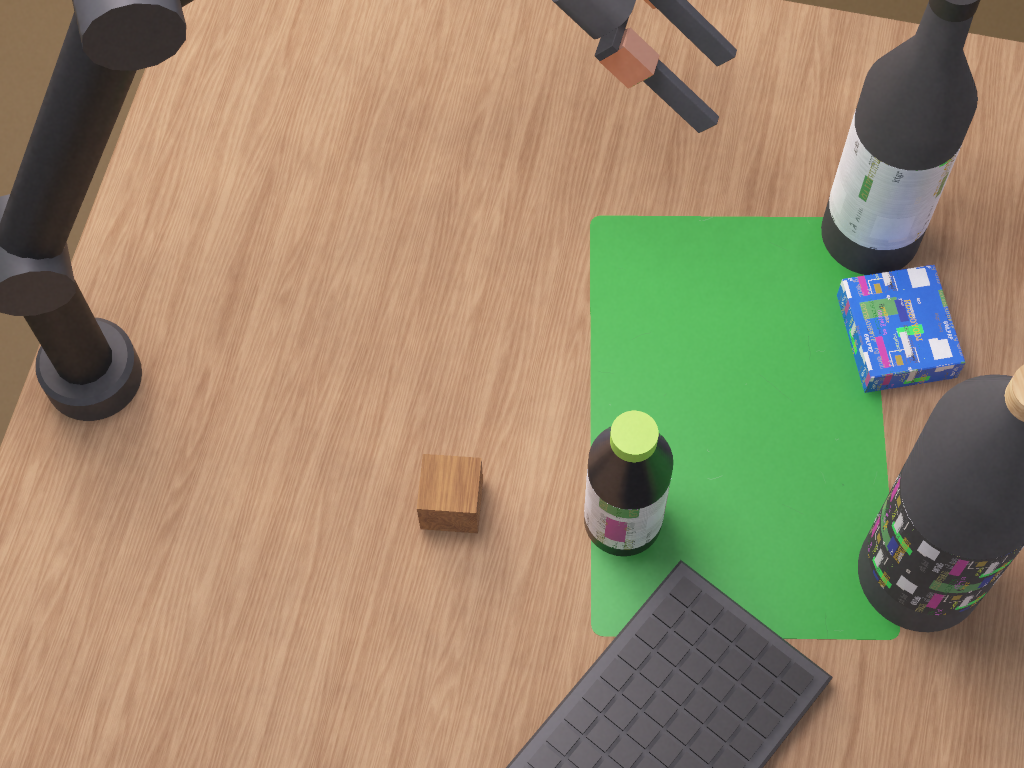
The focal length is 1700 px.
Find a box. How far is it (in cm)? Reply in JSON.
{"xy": [900, 328], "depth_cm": 123.8}
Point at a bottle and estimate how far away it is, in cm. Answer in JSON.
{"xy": [902, 144], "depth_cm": 112.6}
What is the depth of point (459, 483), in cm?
117.7
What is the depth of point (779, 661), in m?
1.146
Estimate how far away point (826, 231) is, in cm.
128.5
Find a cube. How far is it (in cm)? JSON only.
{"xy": [450, 493], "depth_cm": 117.4}
